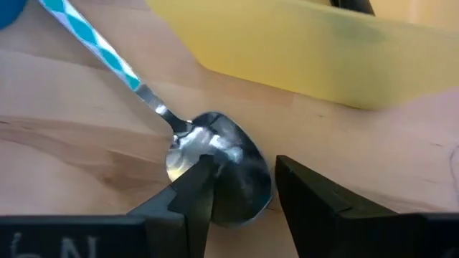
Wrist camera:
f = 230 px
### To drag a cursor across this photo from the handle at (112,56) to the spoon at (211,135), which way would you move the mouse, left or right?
Right

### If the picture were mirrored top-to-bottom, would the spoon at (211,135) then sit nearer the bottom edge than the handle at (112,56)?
No

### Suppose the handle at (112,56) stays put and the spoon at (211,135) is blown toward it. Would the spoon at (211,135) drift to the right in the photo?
No

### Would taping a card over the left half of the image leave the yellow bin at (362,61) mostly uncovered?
Yes

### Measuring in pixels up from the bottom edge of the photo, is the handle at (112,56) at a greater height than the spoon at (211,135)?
Yes

